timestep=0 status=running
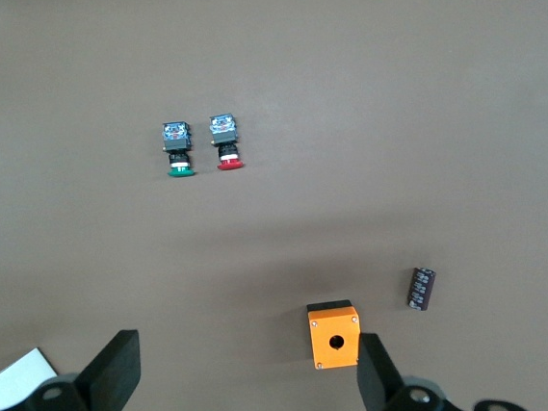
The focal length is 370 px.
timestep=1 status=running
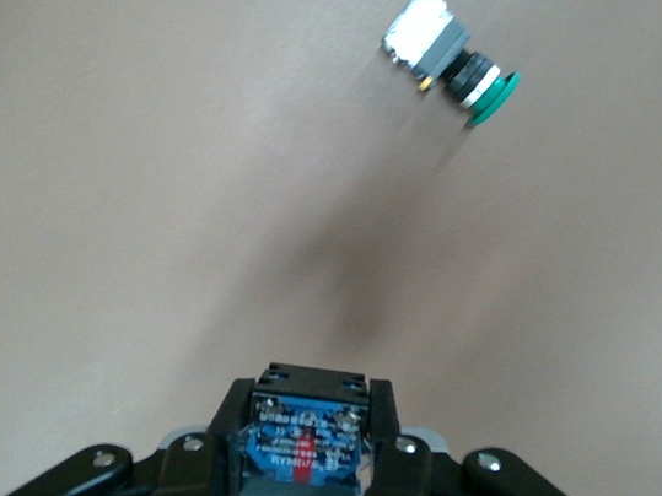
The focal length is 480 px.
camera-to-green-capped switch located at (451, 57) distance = 26.0 centimetres.
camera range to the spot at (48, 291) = 33.1 centimetres.
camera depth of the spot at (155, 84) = 29.4 centimetres.
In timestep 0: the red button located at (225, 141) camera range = 55.0 centimetres.
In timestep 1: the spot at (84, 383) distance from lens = 34.8 centimetres.
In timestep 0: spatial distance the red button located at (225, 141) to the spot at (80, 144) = 23.1 centimetres.
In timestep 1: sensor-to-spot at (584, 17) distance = 27.8 centimetres.
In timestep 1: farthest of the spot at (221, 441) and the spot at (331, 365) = The spot at (331, 365).
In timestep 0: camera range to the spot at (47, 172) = 58.2 centimetres.
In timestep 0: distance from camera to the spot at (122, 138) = 57.6 centimetres.
